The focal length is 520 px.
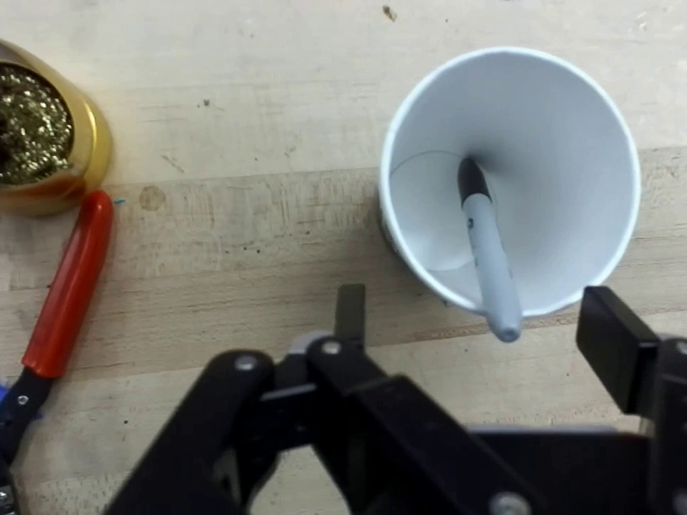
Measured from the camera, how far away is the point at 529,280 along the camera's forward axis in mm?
196

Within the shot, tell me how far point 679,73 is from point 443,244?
0.170 m

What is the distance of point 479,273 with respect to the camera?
17.2 centimetres

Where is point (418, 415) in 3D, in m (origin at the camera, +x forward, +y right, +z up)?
(0.089, 0.013, -0.027)

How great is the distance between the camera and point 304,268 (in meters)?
0.269

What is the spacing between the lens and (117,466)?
262 mm

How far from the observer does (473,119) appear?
0.219 meters

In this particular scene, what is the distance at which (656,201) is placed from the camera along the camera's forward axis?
282 millimetres

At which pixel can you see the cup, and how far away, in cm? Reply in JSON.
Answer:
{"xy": [567, 179], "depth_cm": 20.3}

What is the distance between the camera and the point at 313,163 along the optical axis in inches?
10.60

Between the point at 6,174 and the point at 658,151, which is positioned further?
the point at 658,151

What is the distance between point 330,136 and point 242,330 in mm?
107

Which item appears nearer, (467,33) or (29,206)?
(29,206)

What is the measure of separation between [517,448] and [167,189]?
22.0 centimetres

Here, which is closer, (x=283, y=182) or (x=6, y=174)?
(x=6, y=174)

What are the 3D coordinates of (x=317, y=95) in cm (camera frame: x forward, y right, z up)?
(26.9, -1.3, 8.3)

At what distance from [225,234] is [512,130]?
0.145m

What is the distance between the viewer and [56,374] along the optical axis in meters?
0.249

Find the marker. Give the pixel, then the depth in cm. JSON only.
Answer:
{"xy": [491, 250], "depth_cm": 17.8}
